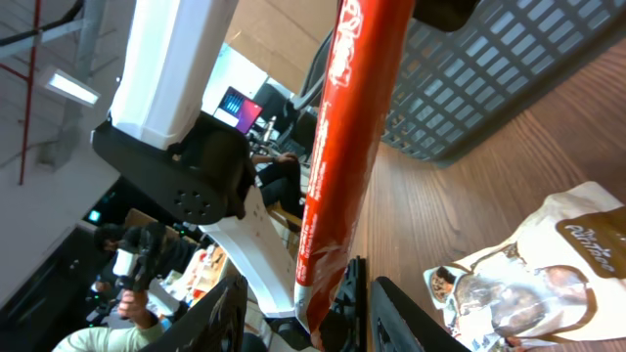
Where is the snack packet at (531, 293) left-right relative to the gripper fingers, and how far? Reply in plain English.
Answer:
Laterally, the snack packet at (531, 293) lies away from the gripper tips by 215 millimeters to the right.
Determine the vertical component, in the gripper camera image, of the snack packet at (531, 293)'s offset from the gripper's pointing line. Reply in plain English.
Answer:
The gripper's vertical error to the snack packet at (531, 293), expressed in its own frame, is 163 millimeters down.
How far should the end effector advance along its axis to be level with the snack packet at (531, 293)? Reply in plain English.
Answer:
To be level with the snack packet at (531, 293), the gripper must still advance 161 millimeters.
